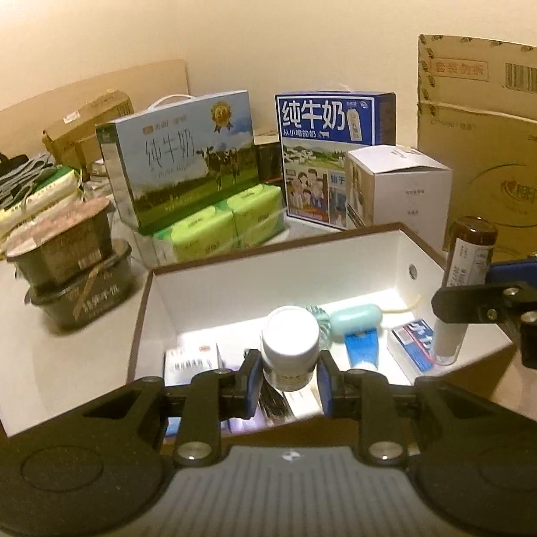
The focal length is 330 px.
- I'd like to know the width of the small white plastic pill bottle. Measure in cm. Leave out the unit.
= 2.3
